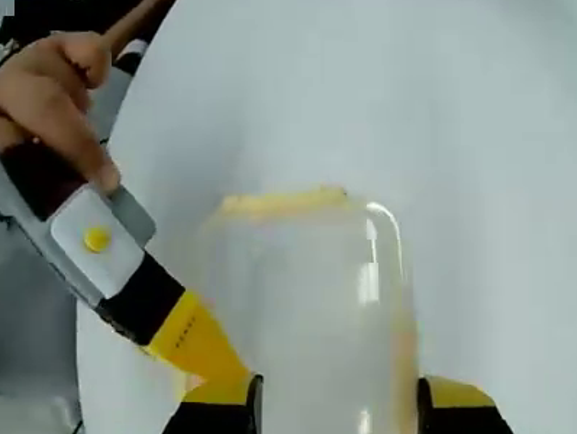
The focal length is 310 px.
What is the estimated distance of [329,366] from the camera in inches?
7.03

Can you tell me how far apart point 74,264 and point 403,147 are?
20.9 centimetres

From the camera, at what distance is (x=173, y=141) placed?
0.964 feet

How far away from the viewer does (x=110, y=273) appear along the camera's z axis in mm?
79

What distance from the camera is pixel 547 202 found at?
0.160m

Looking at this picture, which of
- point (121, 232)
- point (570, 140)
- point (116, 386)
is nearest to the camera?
point (121, 232)

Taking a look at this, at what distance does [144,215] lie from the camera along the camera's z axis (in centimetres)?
10.8

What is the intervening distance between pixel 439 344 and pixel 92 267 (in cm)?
18.3

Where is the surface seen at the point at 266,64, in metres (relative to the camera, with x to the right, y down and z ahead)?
(-0.027, -0.155, 0.286)

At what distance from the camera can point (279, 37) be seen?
0.977 ft

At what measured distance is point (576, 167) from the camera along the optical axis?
156 mm

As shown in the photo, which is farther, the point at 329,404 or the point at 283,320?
the point at 283,320

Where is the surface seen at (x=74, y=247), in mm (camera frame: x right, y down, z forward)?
(-62, 7, 72)

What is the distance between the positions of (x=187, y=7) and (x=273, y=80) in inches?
12.40

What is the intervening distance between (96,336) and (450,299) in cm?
32.2

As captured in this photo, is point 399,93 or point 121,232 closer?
point 121,232

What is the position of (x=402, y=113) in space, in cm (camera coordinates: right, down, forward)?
(8.6, -8.2, 21.8)

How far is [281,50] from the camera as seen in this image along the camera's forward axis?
0.288 meters

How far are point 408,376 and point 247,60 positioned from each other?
1.062 feet

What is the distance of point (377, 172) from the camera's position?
0.688 ft

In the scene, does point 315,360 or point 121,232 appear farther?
point 315,360

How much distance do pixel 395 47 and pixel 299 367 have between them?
28.1cm

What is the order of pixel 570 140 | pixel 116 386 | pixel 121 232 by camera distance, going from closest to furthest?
pixel 121 232
pixel 570 140
pixel 116 386
